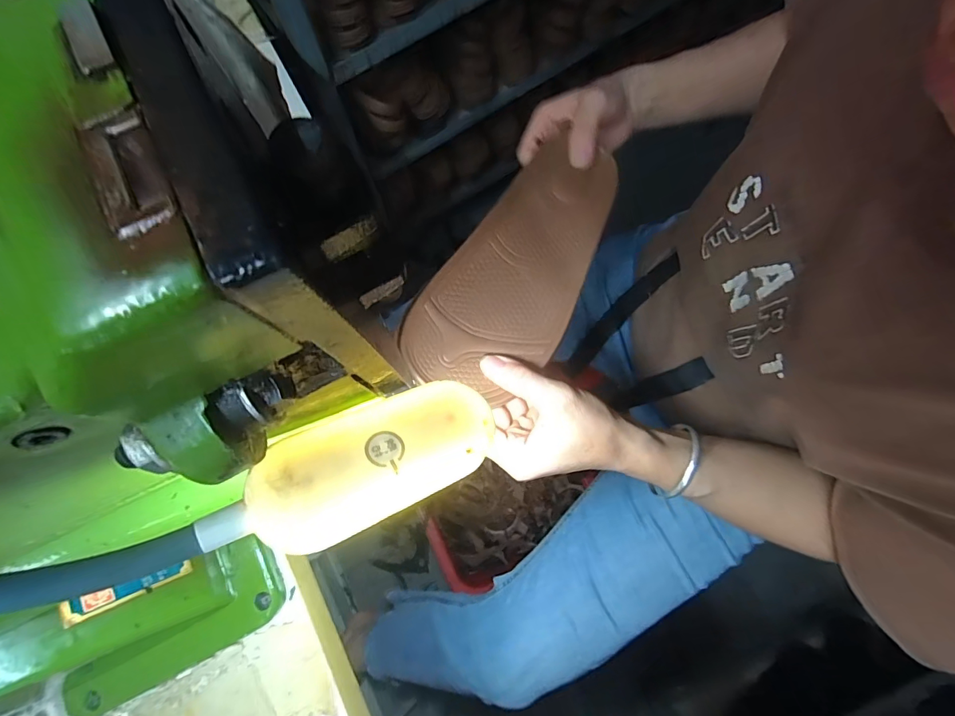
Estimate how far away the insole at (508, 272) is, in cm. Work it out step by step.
Endpoints: (610, 154), (422, 382)
Actual span ≈ 21.6 cm
Span in the image = √((610 − 422)² + (382 − 154)²) = 296 px
Focal length ≈ 440 px
Depth = focal length × actual span ÷ span in the image = 440 × 21.6 ÷ 296 = 32.1 cm
